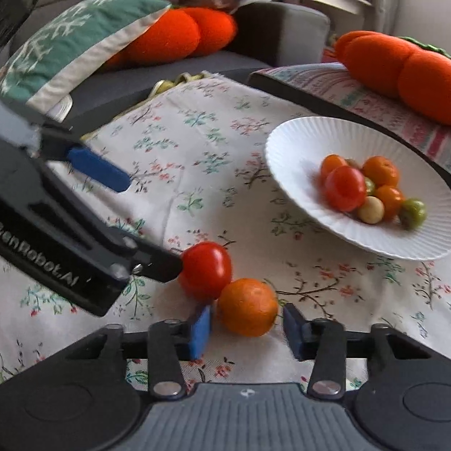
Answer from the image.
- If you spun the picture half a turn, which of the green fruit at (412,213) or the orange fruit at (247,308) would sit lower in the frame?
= the green fruit
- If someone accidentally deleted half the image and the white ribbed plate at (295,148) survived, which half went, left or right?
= left
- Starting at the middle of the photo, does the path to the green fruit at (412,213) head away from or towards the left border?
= away from
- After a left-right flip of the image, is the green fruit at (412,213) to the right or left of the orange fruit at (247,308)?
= left
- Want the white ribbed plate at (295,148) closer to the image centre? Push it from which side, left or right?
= right
